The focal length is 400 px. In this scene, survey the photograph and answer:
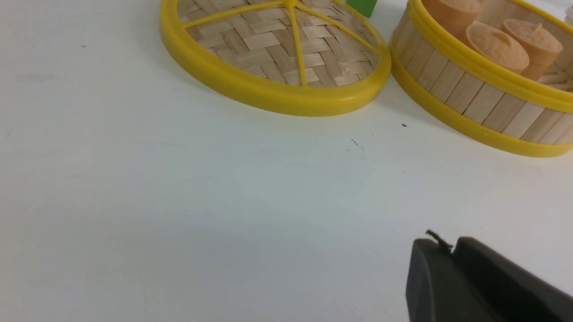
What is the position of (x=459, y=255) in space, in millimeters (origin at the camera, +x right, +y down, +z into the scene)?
(43, 23, 103)

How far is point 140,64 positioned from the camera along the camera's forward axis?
32.7cm

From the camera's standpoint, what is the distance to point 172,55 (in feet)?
1.122

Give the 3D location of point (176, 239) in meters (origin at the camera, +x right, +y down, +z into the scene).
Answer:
(-0.062, 0.041, 0.225)

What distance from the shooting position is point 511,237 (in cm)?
29.3

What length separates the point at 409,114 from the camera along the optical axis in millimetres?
373

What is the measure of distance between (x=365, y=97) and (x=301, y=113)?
67mm

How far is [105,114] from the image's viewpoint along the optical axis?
0.278 metres

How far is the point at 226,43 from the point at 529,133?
0.274m

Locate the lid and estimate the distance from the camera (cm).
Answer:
(272, 49), 34.3 cm

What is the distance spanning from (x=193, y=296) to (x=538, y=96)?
0.307 m

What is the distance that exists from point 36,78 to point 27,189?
0.342 feet

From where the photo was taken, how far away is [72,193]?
0.752 feet

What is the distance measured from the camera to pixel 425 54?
0.373 metres

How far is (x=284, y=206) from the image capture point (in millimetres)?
260

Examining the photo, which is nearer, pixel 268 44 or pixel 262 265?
pixel 262 265

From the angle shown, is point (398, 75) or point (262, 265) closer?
point (262, 265)

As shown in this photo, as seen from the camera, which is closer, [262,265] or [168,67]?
[262,265]
